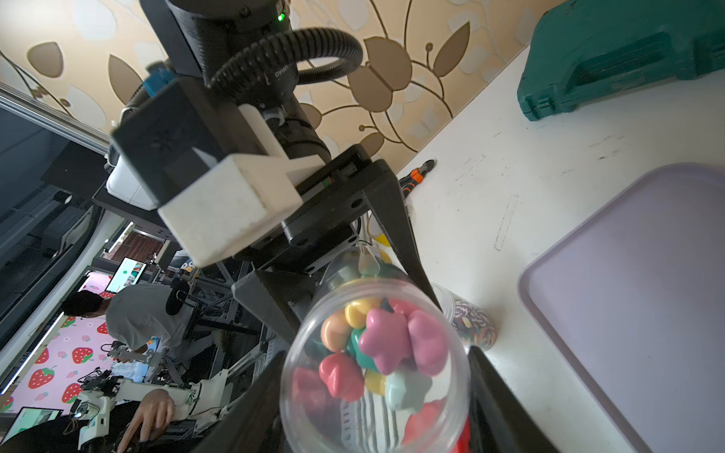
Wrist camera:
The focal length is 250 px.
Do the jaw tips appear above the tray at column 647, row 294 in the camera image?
no
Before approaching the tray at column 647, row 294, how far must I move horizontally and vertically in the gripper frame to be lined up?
27.3 centimetres to the right; 8.4 centimetres down
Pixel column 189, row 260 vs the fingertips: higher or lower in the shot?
higher
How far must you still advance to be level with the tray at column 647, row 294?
13.3 centimetres
